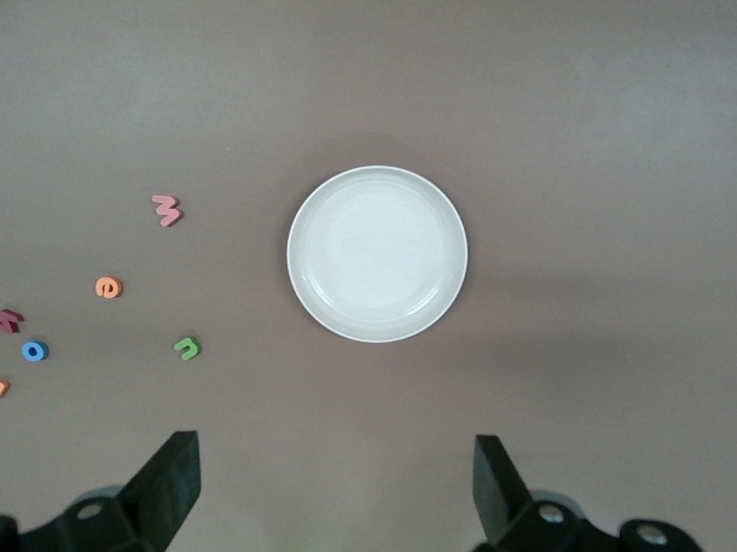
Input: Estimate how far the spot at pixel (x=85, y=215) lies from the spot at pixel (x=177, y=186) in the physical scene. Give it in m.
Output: 0.113 m
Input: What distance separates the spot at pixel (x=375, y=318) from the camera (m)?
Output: 0.551 m
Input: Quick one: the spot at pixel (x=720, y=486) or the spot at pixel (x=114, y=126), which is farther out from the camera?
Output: The spot at pixel (x=720, y=486)
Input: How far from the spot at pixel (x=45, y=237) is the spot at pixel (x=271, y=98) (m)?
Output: 0.307 m
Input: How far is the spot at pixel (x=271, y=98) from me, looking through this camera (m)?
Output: 0.501 m
